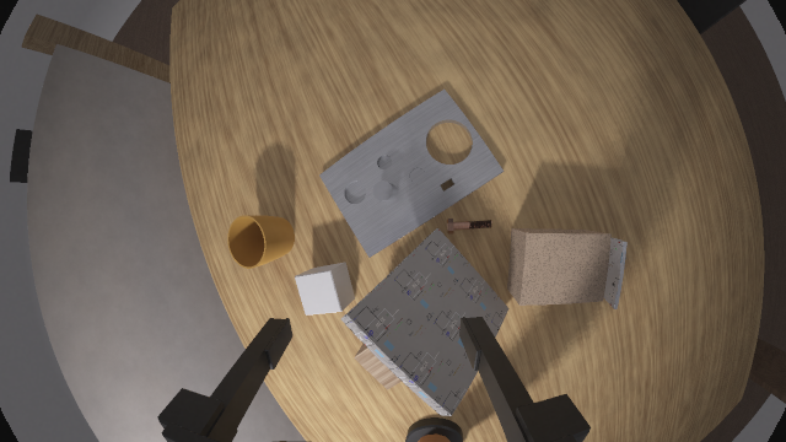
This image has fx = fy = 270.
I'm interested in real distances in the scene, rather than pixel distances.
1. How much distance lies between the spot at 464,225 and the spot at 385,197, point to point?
3.8 inches
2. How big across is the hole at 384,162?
0.7 inches
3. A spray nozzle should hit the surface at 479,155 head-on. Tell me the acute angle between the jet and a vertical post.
0 deg
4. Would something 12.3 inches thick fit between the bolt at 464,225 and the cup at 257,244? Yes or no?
no
